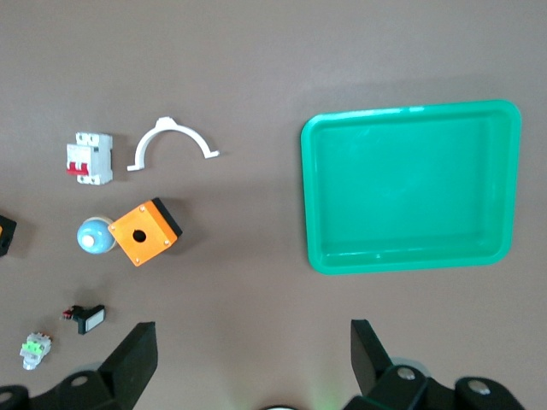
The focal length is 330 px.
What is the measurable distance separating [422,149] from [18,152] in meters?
0.674

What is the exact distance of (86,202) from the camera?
22.47 inches

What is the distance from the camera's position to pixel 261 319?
2.005 feet

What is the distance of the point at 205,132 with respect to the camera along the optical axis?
21.19 inches

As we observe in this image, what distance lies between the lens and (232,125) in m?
0.534

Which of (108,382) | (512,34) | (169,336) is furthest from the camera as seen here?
(169,336)

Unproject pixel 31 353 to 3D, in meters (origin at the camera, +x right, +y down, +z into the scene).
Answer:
(-0.449, 0.270, 0.602)

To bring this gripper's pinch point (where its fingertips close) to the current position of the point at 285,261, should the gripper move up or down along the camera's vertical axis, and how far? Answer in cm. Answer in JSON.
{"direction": "down", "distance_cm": 3.8}

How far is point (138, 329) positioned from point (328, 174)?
44.5 centimetres

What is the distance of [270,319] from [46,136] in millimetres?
499

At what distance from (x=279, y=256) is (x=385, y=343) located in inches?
10.38

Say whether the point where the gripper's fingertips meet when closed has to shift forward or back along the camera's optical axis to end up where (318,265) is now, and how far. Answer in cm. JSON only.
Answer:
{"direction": "forward", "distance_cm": 39.0}

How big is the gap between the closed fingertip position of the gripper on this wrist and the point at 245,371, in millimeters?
543

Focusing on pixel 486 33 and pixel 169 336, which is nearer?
pixel 486 33

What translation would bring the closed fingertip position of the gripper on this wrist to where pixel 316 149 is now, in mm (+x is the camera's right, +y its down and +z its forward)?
(77, -151, 373)

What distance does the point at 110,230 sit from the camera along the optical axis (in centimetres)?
51.3

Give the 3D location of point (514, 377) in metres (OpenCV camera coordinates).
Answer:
(0.454, 0.326, 0.622)

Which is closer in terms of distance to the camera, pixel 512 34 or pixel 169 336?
pixel 512 34

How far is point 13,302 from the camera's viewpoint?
61.9 centimetres

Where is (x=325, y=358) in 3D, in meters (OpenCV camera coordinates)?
(0.094, 0.289, 0.625)

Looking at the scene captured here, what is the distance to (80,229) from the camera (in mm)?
547

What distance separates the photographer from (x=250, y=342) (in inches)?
24.50

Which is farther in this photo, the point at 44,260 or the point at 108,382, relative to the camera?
the point at 44,260

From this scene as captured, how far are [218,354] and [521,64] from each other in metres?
0.709

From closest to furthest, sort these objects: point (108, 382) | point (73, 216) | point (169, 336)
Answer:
point (108, 382)
point (73, 216)
point (169, 336)

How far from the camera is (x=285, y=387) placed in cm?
64.2

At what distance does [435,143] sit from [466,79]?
0.350ft
